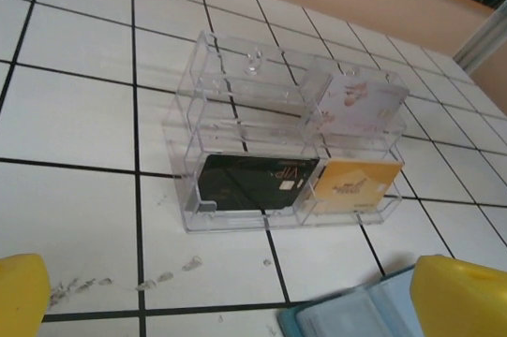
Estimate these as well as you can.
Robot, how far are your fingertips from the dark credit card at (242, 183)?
17.3 centimetres.
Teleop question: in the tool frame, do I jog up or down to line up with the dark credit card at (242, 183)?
Down.
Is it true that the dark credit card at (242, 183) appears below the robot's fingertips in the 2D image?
No.
